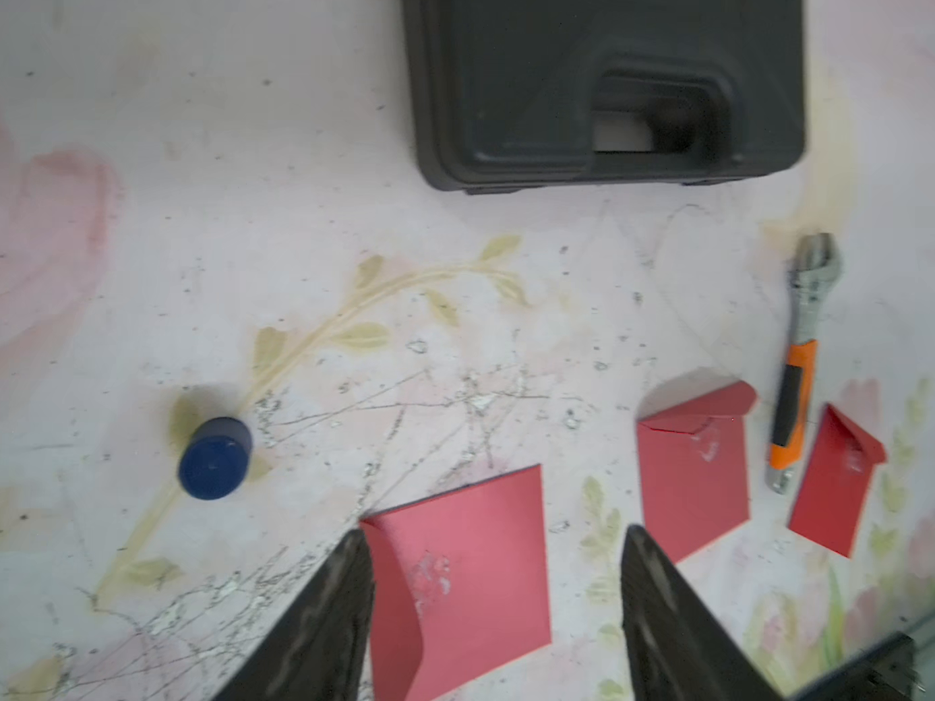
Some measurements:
**Suppose a lens blur is added that grows stronger with distance from the camera. Which of the navy cap at <215, 458> or the orange-and-black handle at <799, 371> would be more blurred?**
the orange-and-black handle

**Pushing the orange-and-black-handled adjustable wrench at <817, 265> rightward: does that bring it nearer the image centre?**
no

**Suppose a lens blur is added that grows stronger with distance from the camera. Which of the orange-and-black-handled adjustable wrench at <817, 265> or the navy cap at <215, 458> would be less blurred?**
the navy cap

**If a scanner read this picture from top to bottom, which of the orange-and-black handle at <799, 371> or the orange-and-black-handled adjustable wrench at <817, 265> would get scanned first?**
the orange-and-black-handled adjustable wrench

**Turn the picture a quarter turn clockwise: would the navy cap at <215, 458> be above or below the orange-and-black-handled adjustable wrench at <817, 265>?**
above

**Which direction of camera yaw, right or left, would take the orange-and-black handle at <799, 371> farther from the middle of the image?**
left

